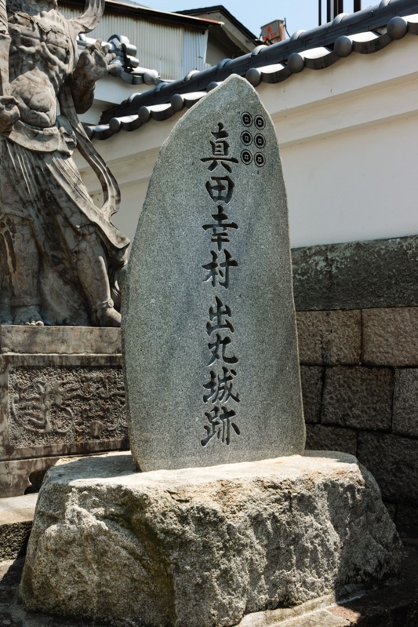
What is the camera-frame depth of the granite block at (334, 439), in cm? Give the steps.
Edge pixels: (306, 435), (356, 442)
Actual size across the line of sight ≈ 34.7 cm
Apparent size = sqrt((356 - 306)^2 + (442 - 435)^2) = 50 px
Focal length ≈ 660 px
Depth = focal length * actual size / apparent size = 660 * 34.7 / 50 = 458.0 cm
